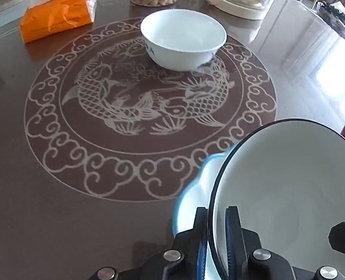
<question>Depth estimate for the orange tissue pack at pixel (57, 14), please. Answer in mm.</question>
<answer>298 mm</answer>
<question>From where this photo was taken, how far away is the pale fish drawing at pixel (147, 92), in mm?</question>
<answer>266 mm</answer>
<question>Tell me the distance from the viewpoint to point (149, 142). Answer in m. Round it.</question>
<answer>0.23 m</answer>
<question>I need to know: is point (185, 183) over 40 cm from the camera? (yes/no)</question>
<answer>no</answer>
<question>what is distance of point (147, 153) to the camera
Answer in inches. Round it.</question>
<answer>9 in</answer>
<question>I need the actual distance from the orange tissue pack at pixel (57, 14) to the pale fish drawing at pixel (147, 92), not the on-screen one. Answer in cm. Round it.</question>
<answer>25 cm</answer>
